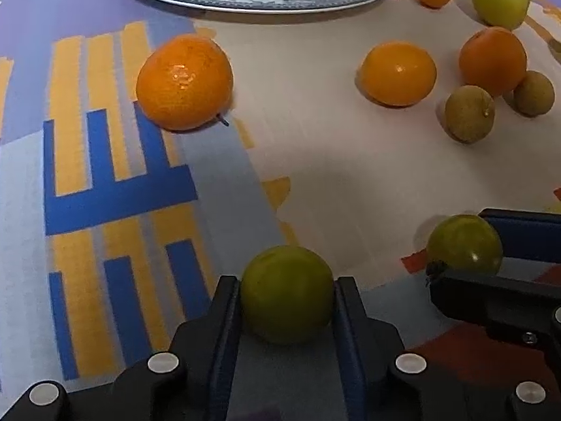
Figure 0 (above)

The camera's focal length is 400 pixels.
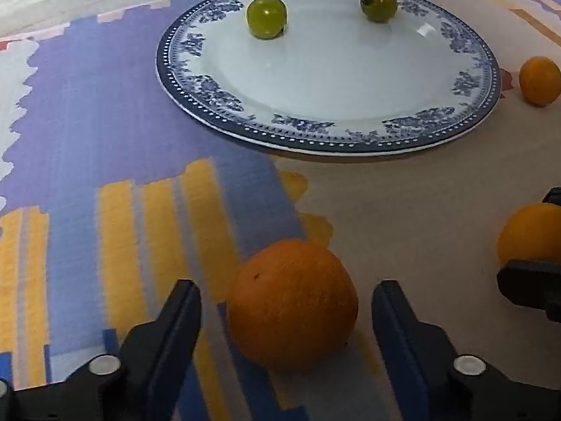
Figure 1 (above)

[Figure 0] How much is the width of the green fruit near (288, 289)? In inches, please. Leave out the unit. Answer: 1.0
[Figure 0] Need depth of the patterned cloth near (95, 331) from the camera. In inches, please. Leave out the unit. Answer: 4.5
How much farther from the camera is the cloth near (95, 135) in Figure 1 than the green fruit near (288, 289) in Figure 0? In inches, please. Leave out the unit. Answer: 3.8
